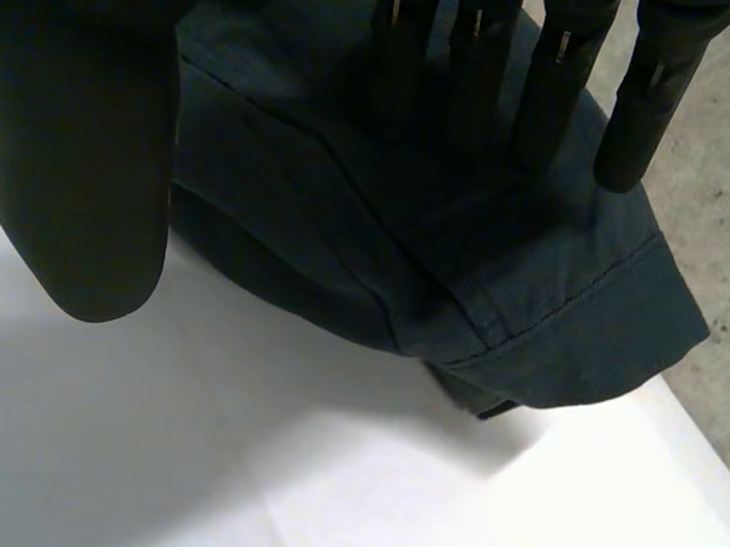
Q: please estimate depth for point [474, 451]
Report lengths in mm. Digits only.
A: 333
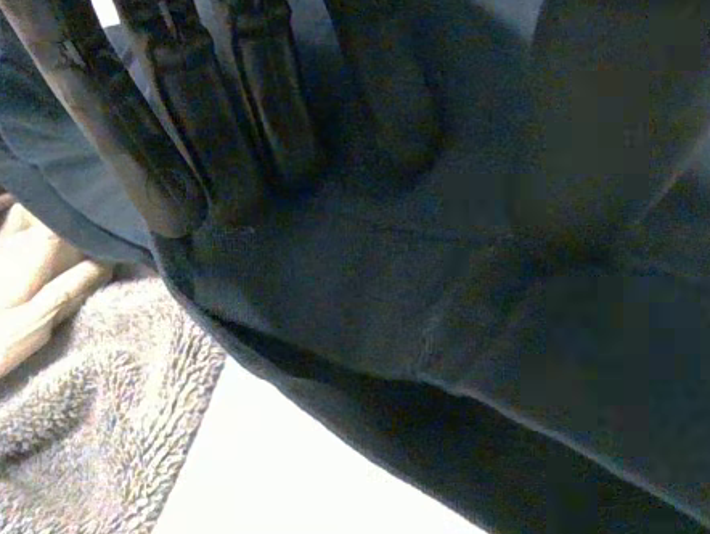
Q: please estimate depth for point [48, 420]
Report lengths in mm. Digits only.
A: 216
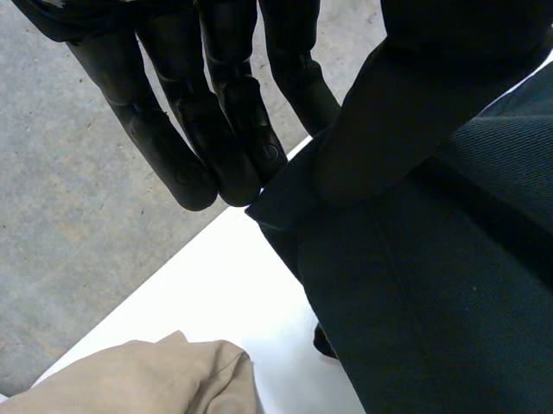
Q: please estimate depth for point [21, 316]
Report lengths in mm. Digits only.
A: 548
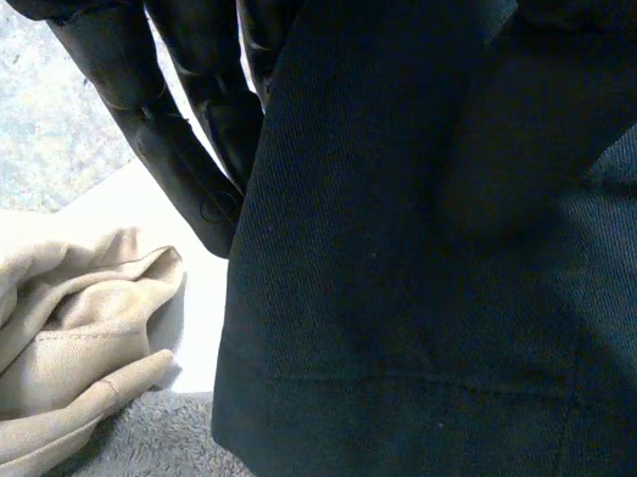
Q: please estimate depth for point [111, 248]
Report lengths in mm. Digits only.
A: 252
